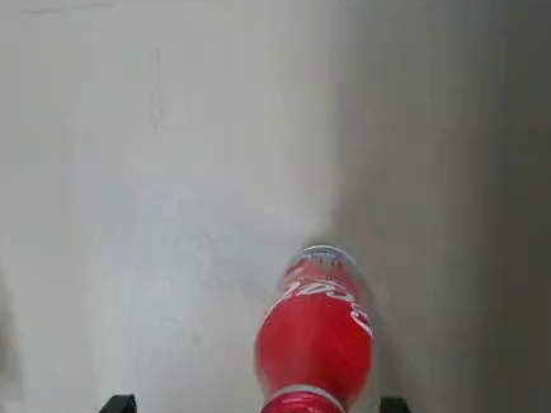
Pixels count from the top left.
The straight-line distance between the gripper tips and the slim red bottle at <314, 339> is 3.6 cm.
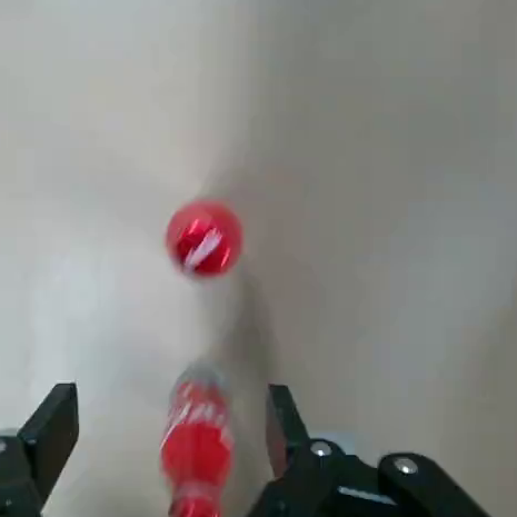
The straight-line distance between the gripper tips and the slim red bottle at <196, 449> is 12.7 cm.
